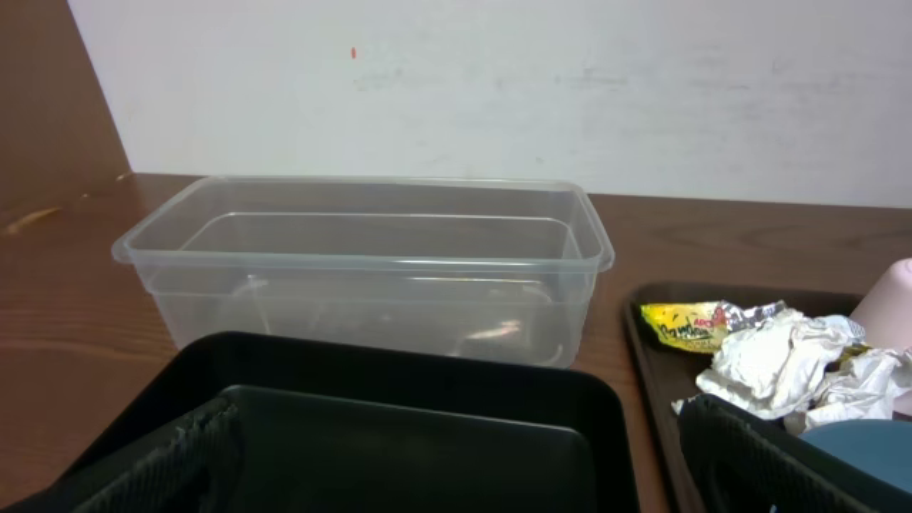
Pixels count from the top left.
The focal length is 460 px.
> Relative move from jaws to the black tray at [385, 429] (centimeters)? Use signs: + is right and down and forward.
[-4.5, +14.9, +13.9]
